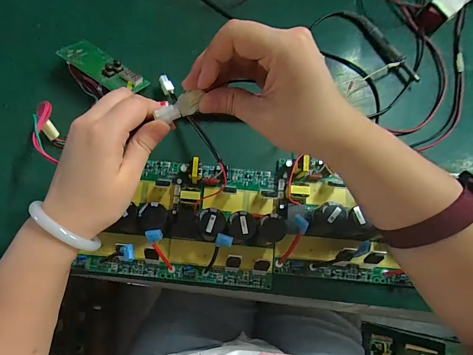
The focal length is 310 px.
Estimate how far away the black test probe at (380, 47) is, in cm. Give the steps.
Edges: (350, 12), (415, 81)
True span ≈ 12.2 cm
Apparent span = √((415 − 350)² + (81 − 12)²) = 95 px
Distance from the camera = focal length × true span / apparent span = 310 × 12.2 / 95 = 39.8 cm
